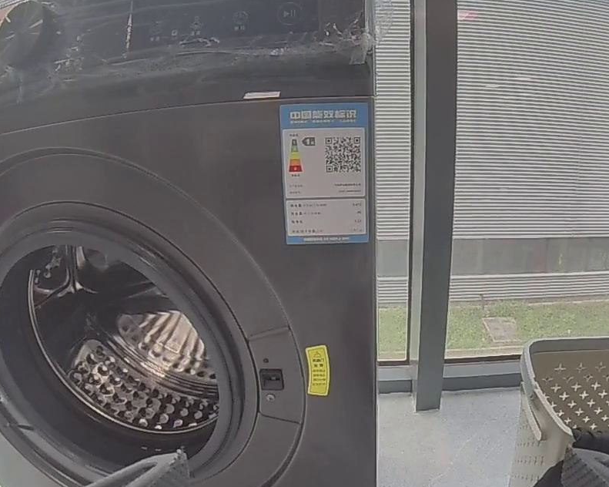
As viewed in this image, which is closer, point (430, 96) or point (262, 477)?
point (262, 477)

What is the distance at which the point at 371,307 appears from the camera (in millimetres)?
339

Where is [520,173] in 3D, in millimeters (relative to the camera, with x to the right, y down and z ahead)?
(537, -180, 910)

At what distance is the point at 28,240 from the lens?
1.206ft

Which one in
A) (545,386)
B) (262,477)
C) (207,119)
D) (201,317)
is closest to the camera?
(207,119)

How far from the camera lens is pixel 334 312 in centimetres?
34.3

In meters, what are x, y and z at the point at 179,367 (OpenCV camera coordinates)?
(-0.204, 0.197, 0.622)

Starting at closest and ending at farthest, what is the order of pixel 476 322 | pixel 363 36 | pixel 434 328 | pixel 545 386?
pixel 363 36
pixel 545 386
pixel 434 328
pixel 476 322

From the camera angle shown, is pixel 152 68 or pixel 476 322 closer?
pixel 152 68

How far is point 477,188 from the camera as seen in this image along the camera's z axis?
36.81 inches

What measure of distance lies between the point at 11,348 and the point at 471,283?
0.99m

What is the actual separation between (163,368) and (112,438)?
0.481ft

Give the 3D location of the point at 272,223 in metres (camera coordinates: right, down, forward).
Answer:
(-0.026, -0.016, 0.327)

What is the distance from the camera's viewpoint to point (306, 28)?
27.4 cm

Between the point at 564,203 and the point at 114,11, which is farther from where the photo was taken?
the point at 564,203

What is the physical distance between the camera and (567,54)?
80.4 cm

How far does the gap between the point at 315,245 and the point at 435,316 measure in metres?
0.65

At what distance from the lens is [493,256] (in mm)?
979

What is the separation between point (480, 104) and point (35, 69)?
891mm

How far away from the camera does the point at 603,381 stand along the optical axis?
580 millimetres

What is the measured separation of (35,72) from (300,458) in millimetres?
450

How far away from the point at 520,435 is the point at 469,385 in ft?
1.54

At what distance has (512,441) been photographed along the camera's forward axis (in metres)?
0.80
